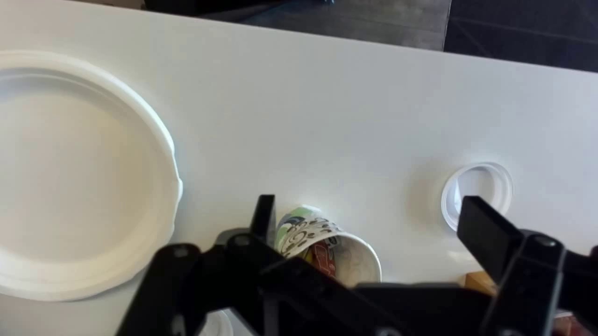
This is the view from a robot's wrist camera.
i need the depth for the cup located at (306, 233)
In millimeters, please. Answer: 295 millimeters
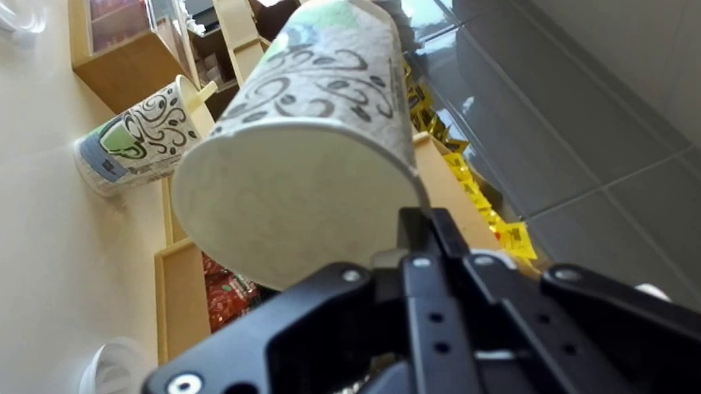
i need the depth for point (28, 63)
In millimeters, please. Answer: 424 millimeters
